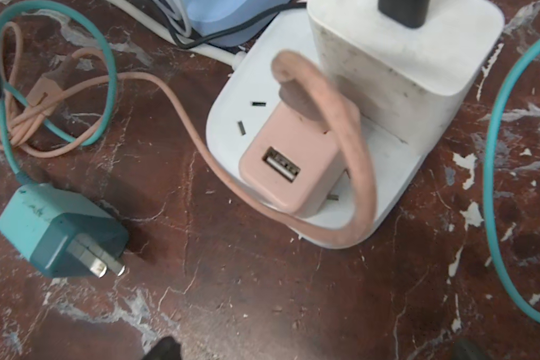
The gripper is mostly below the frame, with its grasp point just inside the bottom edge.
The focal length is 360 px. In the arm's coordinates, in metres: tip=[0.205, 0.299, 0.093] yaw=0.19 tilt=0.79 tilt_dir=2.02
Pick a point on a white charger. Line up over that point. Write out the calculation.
White charger: pixel (410, 49)
Going straight down, the gripper lands at: (350, 312)
Error right in the image ≈ 0.032 m
Error up in the image ≈ 0.077 m
Image right, in the arm's axes = (cos(yaw), sin(yaw)) = (cos(0.19), sin(0.19)) = (0.982, 0.189)
Image up, in the arm's axes = (-sin(yaw), cos(yaw)) = (-0.189, 0.982)
Move = error right * image right + error up * image up = 0.032 * (0.982, 0.189) + 0.077 * (-0.189, 0.982) = (0.017, 0.082) m
Target = tip + move = (0.205, 0.299) + (0.017, 0.082) = (0.222, 0.381) m
Distance to move = sqrt(0.017^2 + 0.082^2) = 0.084 m
Lined up before moving (within 0.02 m)? 0.084 >= 0.02, so no
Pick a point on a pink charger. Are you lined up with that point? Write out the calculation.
Pink charger: pixel (288, 159)
Going straight down, the gripper lands at: (350, 312)
Error right in the image ≈ -0.007 m
Error up in the image ≈ 0.052 m
Image right, in the arm's axes = (cos(yaw), sin(yaw)) = (cos(0.19), sin(0.19)) = (0.982, 0.189)
Image up, in the arm's axes = (-sin(yaw), cos(yaw)) = (-0.189, 0.982)
Move = error right * image right + error up * image up = -0.007 * (0.982, 0.189) + 0.052 * (-0.189, 0.982) = (-0.017, 0.050) m
Target = tip + move = (0.205, 0.299) + (-0.017, 0.050) = (0.188, 0.349) m
Distance to move = sqrt((-0.017)^2 + 0.050^2) = 0.053 m
Lined up (within 0.02 m)? 0.053 >= 0.02, so no
